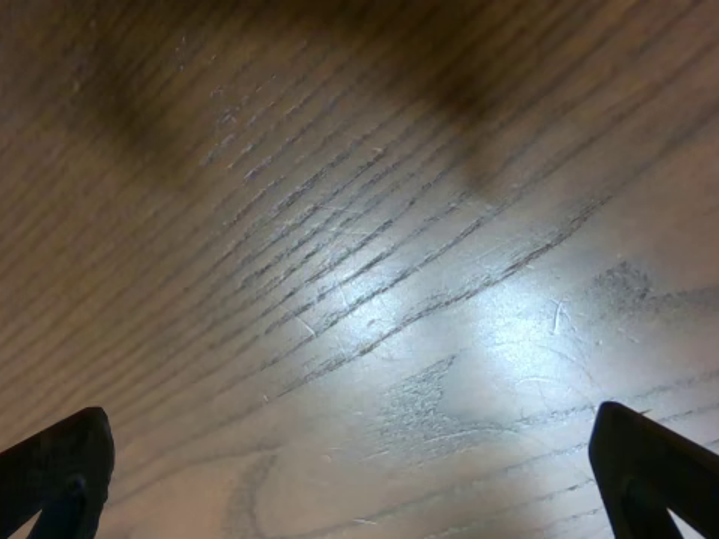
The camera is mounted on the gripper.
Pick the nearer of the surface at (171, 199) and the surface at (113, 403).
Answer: That would be the surface at (171, 199).
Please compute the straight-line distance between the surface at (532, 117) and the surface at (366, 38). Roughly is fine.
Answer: Best guess: 44 mm.
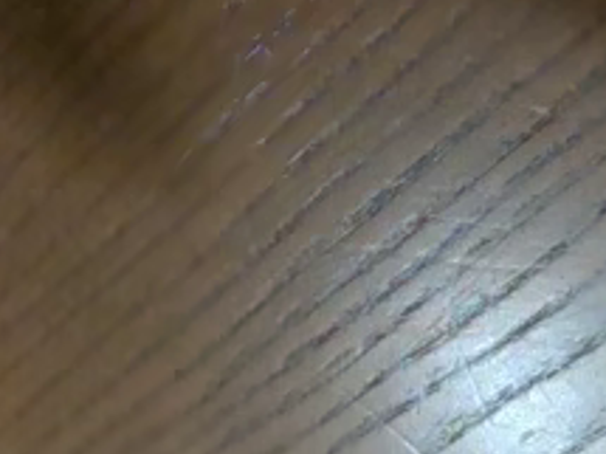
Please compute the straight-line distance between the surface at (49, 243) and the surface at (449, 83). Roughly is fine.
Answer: Best guess: 66 mm.
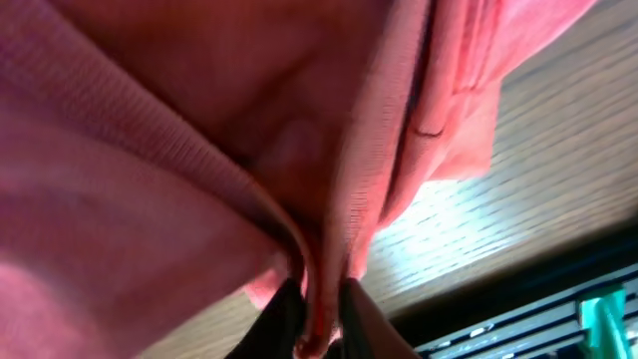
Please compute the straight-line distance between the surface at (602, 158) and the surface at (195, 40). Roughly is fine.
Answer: Best guess: 182 mm.
